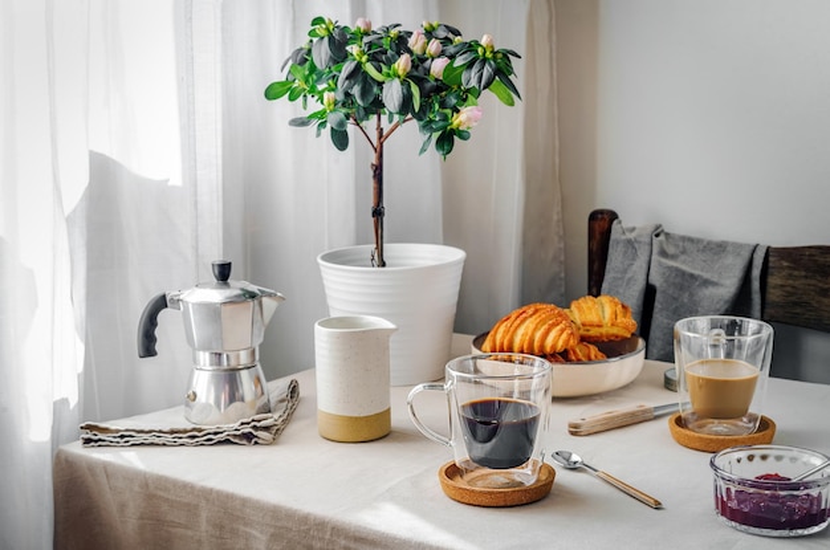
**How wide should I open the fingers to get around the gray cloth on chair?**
21 centimetres

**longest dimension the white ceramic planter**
17 centimetres

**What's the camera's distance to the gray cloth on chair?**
204 centimetres

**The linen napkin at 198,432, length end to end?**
21 centimetres

